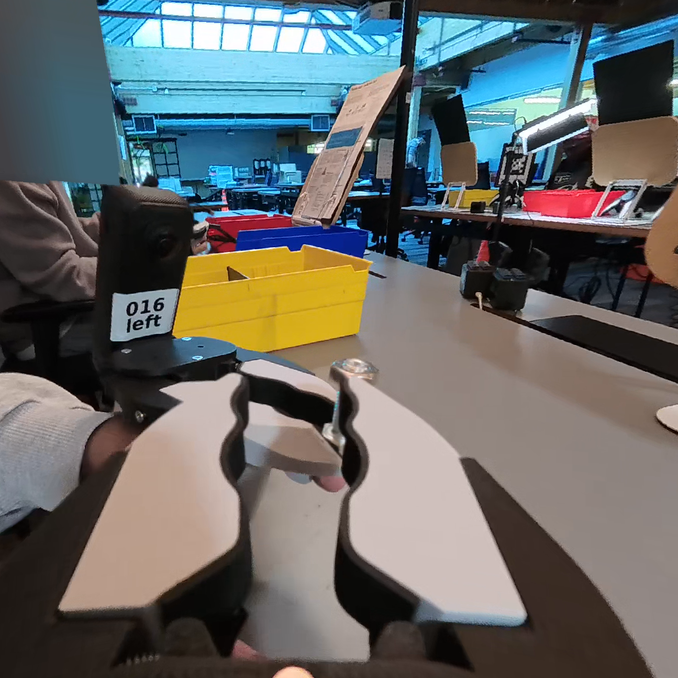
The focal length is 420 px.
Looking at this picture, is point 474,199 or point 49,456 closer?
point 49,456

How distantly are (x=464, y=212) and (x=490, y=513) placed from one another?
275.1cm

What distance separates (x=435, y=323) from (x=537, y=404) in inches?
10.91

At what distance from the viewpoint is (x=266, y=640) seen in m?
0.19

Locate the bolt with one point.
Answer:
[354, 368]

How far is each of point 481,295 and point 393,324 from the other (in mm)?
221

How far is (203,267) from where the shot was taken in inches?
26.55

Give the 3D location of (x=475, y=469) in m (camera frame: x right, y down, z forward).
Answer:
(0.030, 0.029, 0.093)

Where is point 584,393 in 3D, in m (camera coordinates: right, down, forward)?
(0.252, 0.063, 0.463)

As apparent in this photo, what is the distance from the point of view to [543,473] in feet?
1.09

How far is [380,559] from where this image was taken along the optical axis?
0.222 feet

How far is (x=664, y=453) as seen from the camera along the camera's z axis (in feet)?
1.19

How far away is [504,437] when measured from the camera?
1.249 ft

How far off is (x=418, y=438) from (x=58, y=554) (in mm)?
78

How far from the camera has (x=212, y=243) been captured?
4.479 feet

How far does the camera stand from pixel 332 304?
1.944ft

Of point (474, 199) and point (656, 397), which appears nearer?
point (656, 397)
